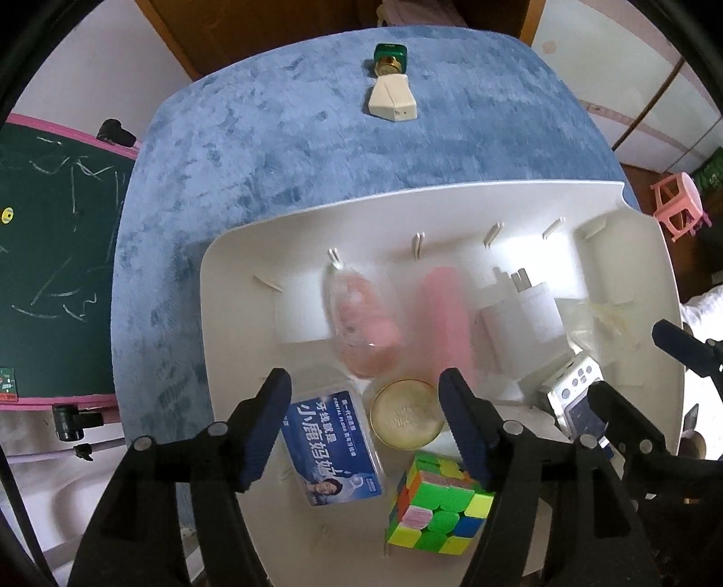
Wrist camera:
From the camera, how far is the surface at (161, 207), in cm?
24.7 centimetres
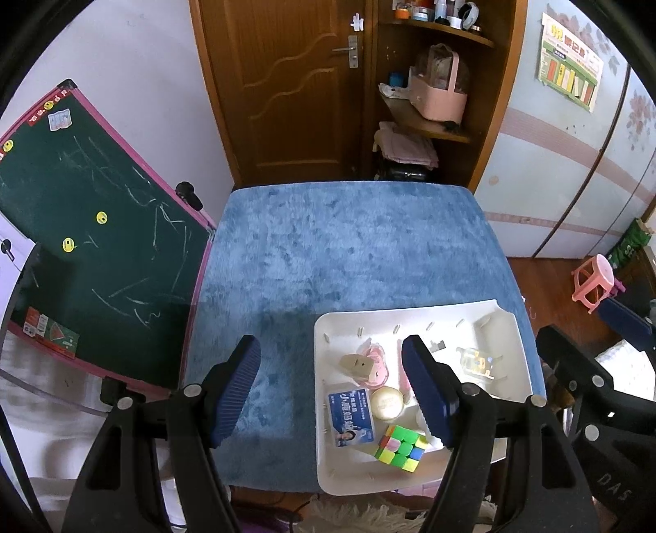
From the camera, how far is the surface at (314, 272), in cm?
46.8 centimetres
